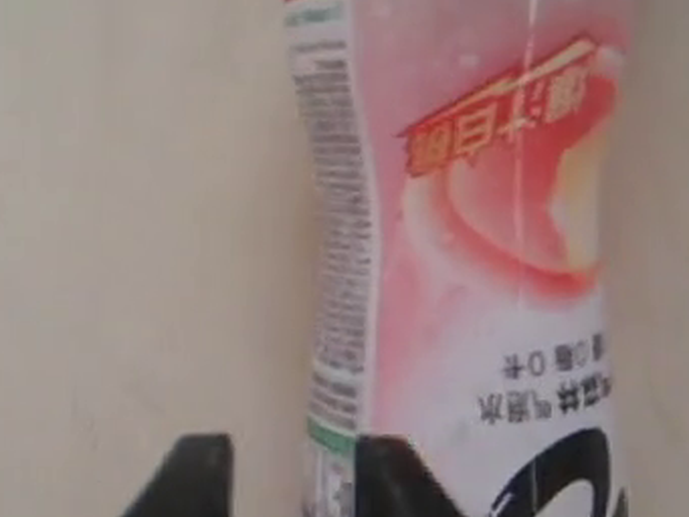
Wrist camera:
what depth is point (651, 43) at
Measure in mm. Estimated at 230 millimeters.
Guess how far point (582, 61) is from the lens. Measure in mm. Somewhere near 178 millimeters.
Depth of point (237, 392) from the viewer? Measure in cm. It's about 25.7 centimeters away.
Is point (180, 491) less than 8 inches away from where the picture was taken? yes
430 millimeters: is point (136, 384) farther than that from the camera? no
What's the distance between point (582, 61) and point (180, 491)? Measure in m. My estimate is 0.114 meters.
